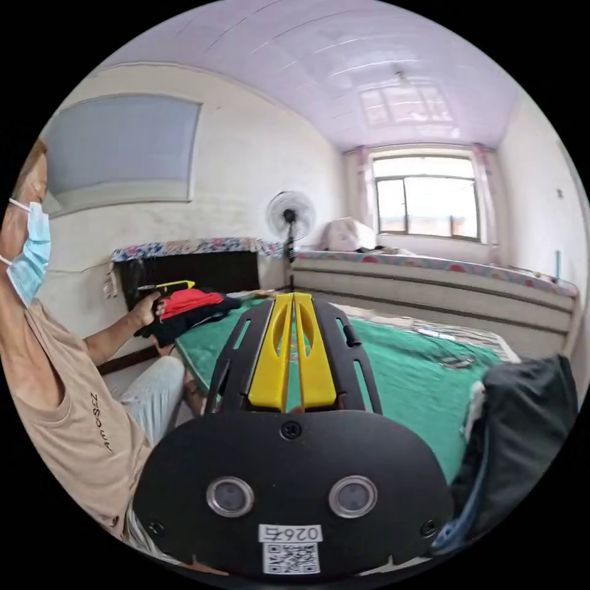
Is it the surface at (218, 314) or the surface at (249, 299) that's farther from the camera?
The surface at (249, 299).
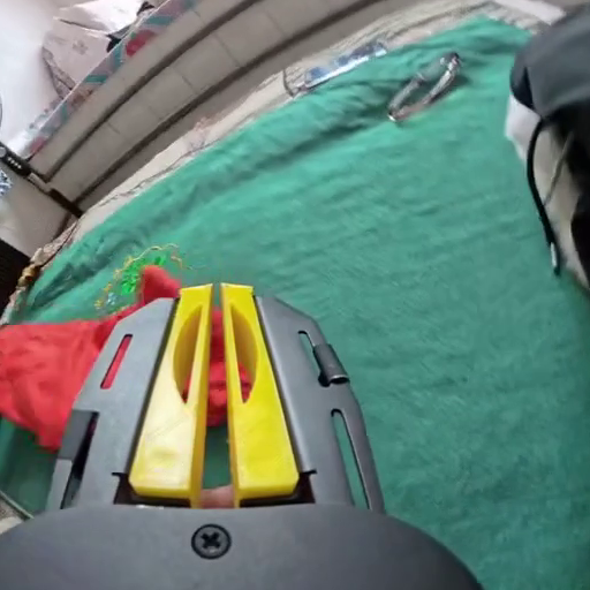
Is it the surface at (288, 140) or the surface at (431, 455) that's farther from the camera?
The surface at (288, 140).
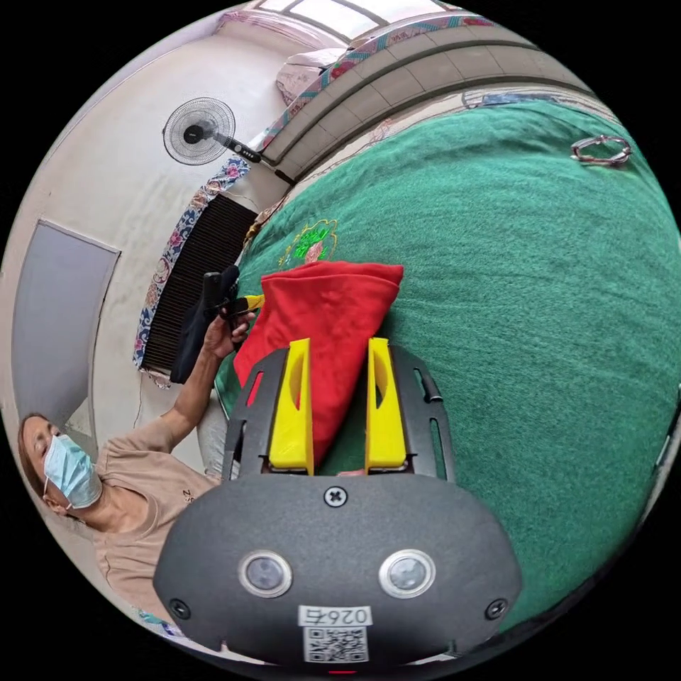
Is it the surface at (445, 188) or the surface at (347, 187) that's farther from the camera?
The surface at (347, 187).
